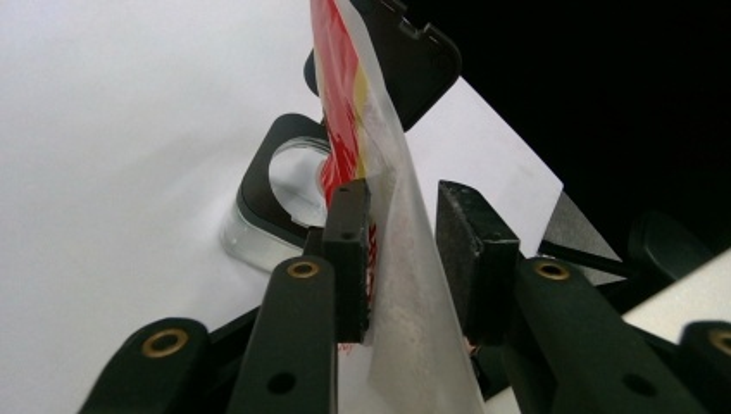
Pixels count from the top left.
### Which is at less depth: the surface at (257, 209) or the surface at (683, 228)?
surface at (257, 209)

### What's the distance to the surface at (199, 112) from the camera position, in meters? Digits only.
0.28

### What distance is there between the surface at (287, 133) and the surface at (302, 273), in meters? Digits only.
0.15

### What's the depth of the surface at (143, 342) in this frame, in meters? Digits only.
0.06

### If I'm looking through this camera, how far away is the surface at (543, 147), in meters? Digits only.
1.17

### Give the 3D distance separating the surface at (257, 209) and the surface at (683, 228). I need it in meters. Digits only.
0.43

